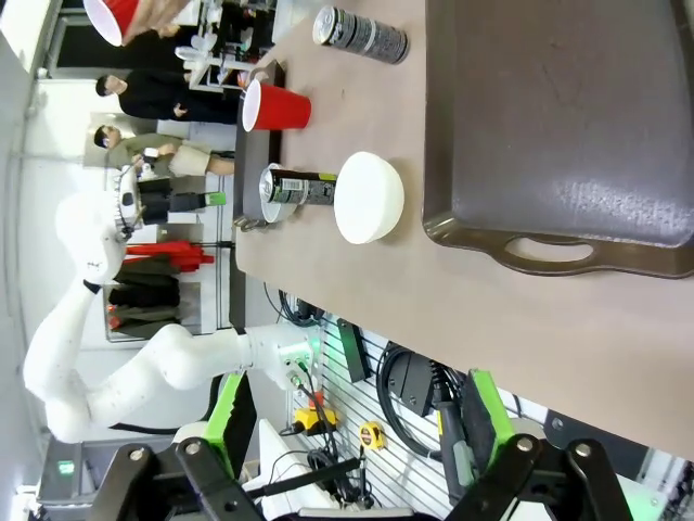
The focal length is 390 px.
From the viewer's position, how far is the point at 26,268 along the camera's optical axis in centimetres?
294.2

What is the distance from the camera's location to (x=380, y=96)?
0.506m

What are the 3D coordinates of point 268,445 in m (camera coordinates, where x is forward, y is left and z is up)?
(1.193, 0.263, -0.584)

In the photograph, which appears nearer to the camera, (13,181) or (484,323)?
(484,323)

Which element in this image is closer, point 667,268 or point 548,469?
point 548,469

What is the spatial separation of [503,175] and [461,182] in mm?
55

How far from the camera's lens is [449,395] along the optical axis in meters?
0.569

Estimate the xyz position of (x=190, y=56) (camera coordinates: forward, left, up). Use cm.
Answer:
(240.8, 114.5, 153.8)

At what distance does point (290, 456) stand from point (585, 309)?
988mm

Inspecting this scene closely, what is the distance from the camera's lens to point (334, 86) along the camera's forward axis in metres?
0.612

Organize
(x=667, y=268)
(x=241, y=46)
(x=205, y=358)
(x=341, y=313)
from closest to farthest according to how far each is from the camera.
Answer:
(x=667, y=268), (x=341, y=313), (x=205, y=358), (x=241, y=46)

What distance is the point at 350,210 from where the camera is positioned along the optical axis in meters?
0.484

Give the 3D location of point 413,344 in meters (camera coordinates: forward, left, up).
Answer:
(0.462, -0.079, -0.091)

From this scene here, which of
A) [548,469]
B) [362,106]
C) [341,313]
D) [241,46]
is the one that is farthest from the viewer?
[241,46]

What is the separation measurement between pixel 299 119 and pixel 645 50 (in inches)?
23.17

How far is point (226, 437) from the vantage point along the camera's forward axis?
0.340 ft

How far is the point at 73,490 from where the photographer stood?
2.689 metres

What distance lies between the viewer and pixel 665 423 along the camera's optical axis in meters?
0.206

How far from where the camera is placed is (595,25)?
23.2 centimetres

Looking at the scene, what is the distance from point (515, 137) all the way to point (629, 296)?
172 mm

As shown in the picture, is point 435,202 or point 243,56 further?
point 243,56

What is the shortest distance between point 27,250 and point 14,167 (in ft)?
2.707

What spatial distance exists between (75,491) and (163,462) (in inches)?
166.26
